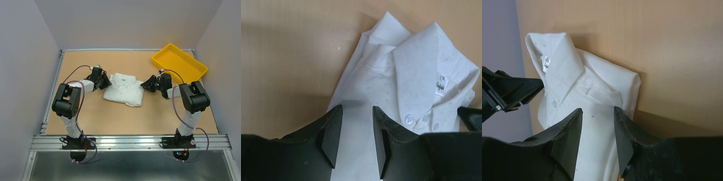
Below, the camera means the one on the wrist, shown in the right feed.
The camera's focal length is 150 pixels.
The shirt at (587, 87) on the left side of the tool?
yes
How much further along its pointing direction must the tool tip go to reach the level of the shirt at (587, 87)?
3.4 centimeters
